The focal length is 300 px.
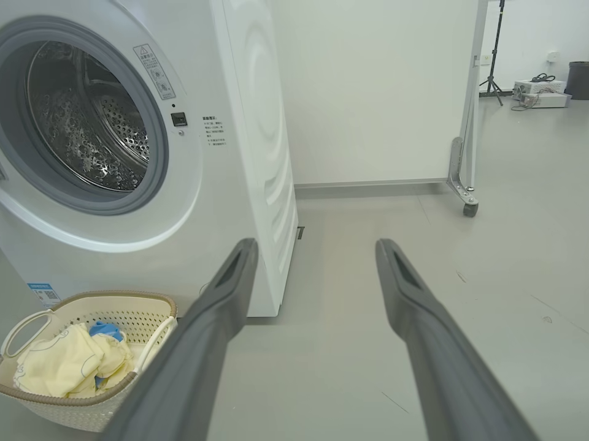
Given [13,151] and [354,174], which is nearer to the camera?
[13,151]

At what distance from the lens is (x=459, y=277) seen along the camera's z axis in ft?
2.50

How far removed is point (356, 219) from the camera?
1.09 m

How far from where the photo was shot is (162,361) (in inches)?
2.63

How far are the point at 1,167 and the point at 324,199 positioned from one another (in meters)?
0.96

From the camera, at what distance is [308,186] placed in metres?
1.19

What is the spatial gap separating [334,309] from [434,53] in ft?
2.71

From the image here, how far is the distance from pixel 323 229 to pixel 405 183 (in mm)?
387

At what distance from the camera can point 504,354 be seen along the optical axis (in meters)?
0.55

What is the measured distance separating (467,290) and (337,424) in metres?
0.46

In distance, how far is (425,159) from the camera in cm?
109.9

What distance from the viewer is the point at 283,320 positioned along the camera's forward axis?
70.5 centimetres

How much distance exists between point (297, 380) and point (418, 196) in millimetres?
891

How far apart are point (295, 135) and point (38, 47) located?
28.07 inches

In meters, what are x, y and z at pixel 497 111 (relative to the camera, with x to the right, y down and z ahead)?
(1.543, -0.829, 2.269)

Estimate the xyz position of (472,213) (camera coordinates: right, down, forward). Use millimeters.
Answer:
(605, -25, 1004)

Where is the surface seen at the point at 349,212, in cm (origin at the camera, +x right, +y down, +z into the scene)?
(20.6, -2.9, 113.6)

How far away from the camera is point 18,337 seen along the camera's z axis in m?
0.54

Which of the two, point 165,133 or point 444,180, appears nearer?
point 165,133

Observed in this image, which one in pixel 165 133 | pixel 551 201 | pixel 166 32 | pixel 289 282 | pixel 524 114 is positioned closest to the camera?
pixel 166 32

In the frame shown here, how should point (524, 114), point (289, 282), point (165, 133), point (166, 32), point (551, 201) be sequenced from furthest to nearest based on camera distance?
point (524, 114), point (551, 201), point (289, 282), point (165, 133), point (166, 32)

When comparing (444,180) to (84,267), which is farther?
(444,180)

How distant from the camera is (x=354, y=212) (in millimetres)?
1132
